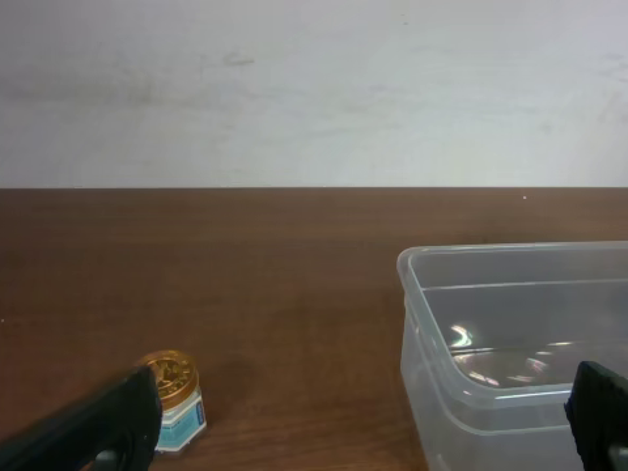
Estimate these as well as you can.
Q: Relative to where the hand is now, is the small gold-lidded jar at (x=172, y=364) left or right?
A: Left.
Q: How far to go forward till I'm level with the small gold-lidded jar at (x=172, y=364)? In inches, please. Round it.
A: 5 inches.
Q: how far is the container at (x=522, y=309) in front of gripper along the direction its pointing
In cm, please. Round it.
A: 20 centimetres.
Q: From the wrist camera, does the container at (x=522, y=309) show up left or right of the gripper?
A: Right.
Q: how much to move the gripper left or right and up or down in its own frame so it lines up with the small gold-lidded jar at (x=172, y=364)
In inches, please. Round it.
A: Left: 5 inches, down: 4 inches.
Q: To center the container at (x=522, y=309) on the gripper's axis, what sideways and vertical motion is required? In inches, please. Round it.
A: Right: 5 inches, down: 5 inches.
